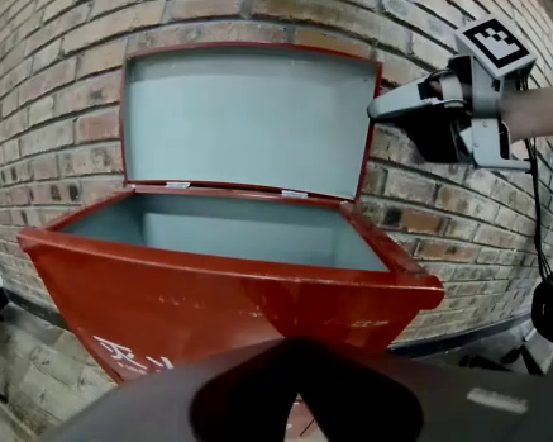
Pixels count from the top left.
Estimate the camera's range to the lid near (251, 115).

About 0.257 metres

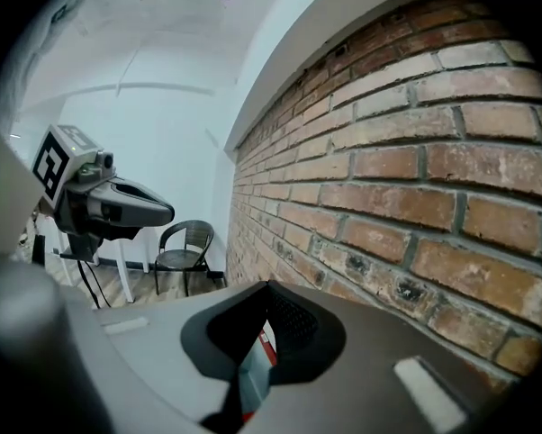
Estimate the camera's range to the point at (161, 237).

About 1.068 metres

